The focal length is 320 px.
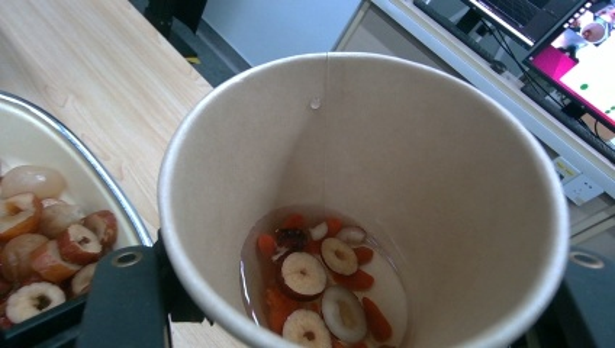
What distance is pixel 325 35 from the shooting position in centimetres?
141.7

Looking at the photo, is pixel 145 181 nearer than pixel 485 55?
Yes

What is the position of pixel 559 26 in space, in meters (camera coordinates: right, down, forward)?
(1.026, -0.600, 1.267)

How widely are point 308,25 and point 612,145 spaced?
4.725 feet

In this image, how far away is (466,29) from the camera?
1.592m

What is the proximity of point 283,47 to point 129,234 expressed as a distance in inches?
62.39

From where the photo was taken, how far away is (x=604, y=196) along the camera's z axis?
1113 millimetres

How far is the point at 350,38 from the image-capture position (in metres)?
1.381

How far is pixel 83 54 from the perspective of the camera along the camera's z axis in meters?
0.360

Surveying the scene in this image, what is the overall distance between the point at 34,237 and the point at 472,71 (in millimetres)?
1302

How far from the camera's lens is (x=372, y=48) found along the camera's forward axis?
1.346 meters

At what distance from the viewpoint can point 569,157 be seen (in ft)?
3.607

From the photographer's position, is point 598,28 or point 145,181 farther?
point 598,28

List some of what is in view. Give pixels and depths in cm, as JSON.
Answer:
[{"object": "lit monitor", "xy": [580, 58], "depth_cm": 127.2}]

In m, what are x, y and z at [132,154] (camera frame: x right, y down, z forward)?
(-0.168, -0.020, 0.303)

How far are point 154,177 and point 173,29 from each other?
5.400ft

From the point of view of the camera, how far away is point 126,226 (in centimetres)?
12.3

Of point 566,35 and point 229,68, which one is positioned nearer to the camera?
point 566,35
